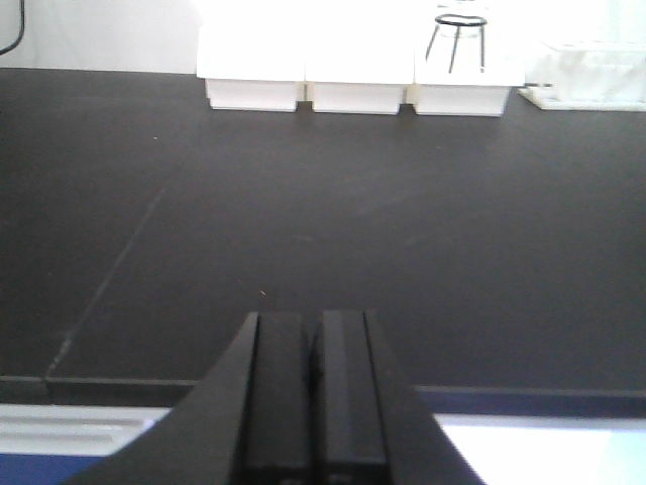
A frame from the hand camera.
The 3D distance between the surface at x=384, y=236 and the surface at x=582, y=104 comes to 0.542 meters.
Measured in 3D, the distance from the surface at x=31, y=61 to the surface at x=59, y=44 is 0.066 meters.
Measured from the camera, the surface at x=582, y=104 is 0.794 meters away.
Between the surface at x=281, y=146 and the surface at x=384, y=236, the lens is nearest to the surface at x=384, y=236.
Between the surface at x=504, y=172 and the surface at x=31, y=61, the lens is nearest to the surface at x=504, y=172.
